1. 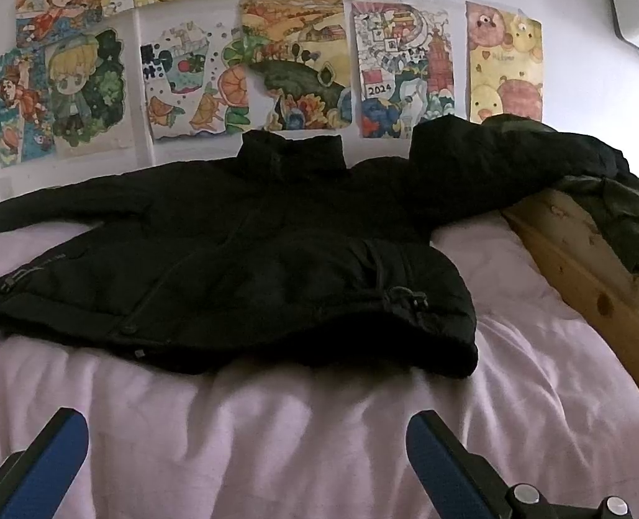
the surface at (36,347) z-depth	10 inches.
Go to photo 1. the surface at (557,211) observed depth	19 inches.
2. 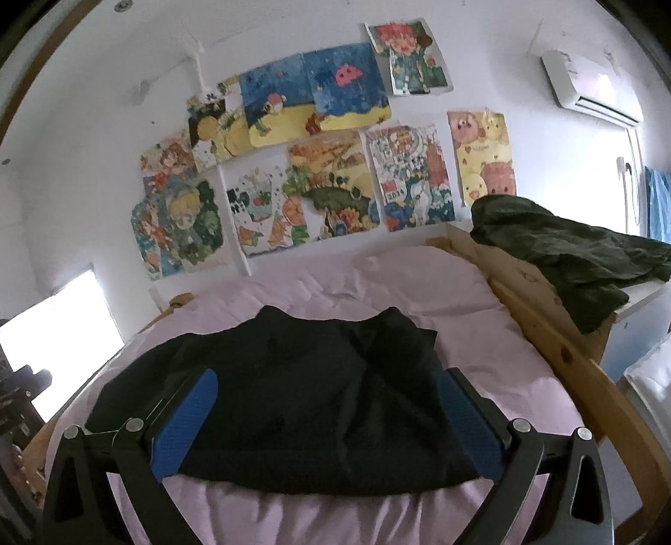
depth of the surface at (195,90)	30 inches.
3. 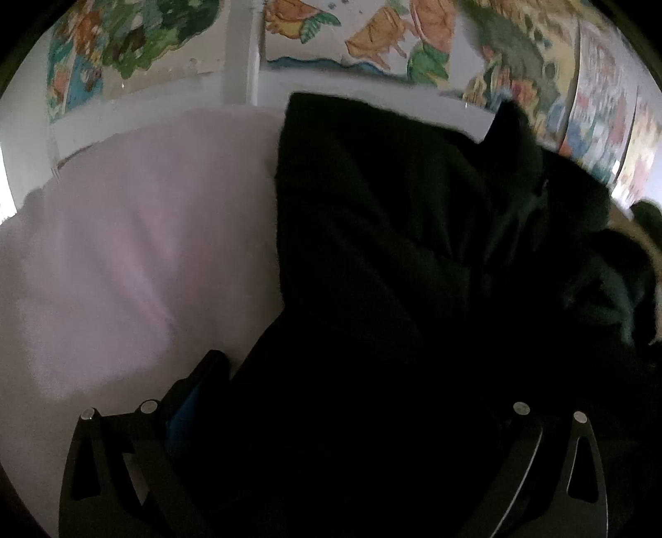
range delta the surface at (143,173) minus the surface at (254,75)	-6 inches.
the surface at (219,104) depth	11 inches.
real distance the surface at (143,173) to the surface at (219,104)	10 inches.
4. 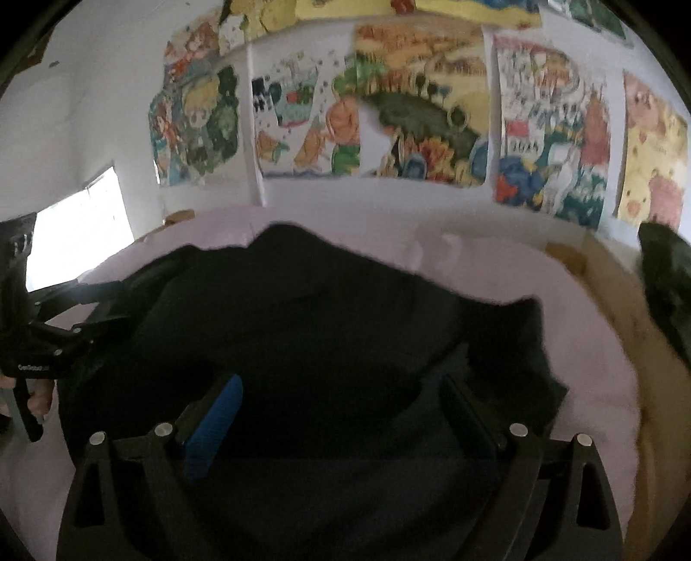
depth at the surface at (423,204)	20 inches.
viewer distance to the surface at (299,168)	22 inches.
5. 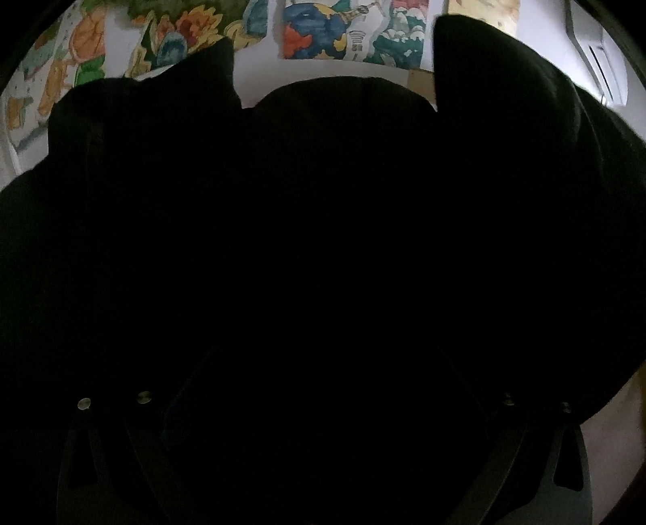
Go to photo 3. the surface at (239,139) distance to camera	7 inches.
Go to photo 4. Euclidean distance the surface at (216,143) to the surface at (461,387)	31 inches.
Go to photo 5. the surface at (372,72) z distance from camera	13 inches.
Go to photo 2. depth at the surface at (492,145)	32 inches.
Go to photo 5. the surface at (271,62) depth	11 inches.
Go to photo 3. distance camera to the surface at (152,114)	11 inches.
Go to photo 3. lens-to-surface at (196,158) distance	6 inches.
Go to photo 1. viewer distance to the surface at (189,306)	12 inches.
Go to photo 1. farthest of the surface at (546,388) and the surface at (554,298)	The surface at (554,298).
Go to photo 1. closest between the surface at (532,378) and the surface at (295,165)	The surface at (532,378).
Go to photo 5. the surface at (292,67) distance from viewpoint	12 inches.
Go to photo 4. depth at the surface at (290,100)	19 inches.
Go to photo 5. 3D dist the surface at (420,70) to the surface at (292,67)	9 inches.
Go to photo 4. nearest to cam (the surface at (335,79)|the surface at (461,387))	The surface at (461,387).
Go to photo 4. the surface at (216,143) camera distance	23 inches.
